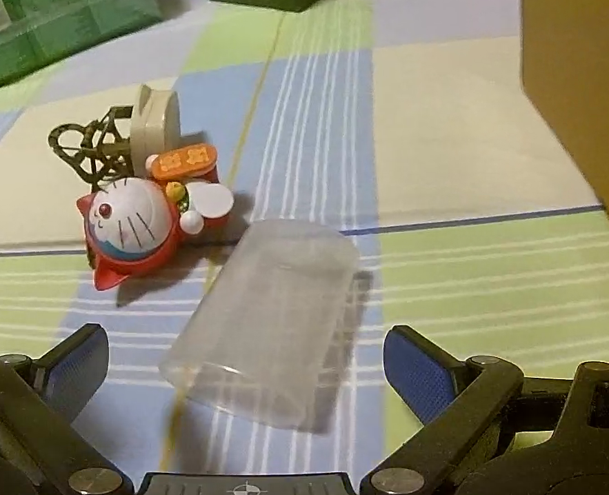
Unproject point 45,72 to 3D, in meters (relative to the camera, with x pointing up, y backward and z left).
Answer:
(0.167, -0.430, 0.247)

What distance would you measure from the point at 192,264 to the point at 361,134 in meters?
0.118

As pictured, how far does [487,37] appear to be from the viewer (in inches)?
13.01

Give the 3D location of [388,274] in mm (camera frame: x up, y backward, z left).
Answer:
(-11, -211, -35)

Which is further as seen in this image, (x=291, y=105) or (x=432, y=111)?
(x=291, y=105)

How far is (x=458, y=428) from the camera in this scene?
0.075 m

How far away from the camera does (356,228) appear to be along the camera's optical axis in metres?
0.232

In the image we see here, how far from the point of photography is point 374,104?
29.6cm

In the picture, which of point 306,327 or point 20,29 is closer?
point 306,327

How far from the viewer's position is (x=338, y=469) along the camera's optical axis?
15.9 centimetres

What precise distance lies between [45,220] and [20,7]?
25.7 cm

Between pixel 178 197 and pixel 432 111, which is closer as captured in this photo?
pixel 178 197

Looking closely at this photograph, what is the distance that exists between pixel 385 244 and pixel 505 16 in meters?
0.247

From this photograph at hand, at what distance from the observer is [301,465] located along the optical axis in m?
0.162

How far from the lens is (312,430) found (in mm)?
171

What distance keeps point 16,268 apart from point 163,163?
4.27 inches

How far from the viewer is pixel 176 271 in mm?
233

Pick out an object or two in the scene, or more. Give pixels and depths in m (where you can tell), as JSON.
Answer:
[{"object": "tabletop", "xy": [454, 160], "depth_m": 0.251}, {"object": "clear plastic case", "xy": [272, 318]}]
